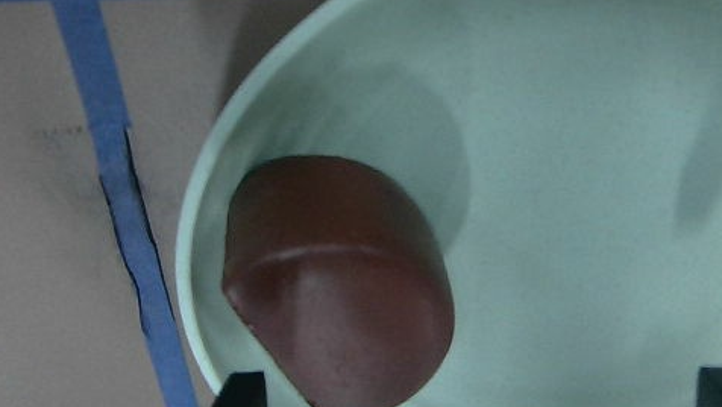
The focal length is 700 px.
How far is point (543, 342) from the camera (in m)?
0.207
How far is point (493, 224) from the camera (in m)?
0.183
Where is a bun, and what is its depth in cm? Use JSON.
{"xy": [340, 284], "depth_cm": 14.2}
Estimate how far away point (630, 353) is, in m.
0.211
